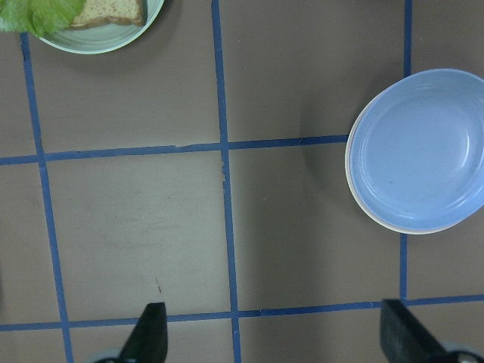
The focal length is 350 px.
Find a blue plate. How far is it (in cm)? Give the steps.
Pixel: (416, 147)
Opposite edges: (414, 74), (414, 233)
Size in the image = 233 - 74 = 159 px
True size: about 20.4 cm
Distance = focal length * true size / size in the image = 350 * 20.4 / 159 = 44.9 cm
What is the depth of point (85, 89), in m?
0.46
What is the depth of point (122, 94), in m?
0.46
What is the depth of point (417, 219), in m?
0.47
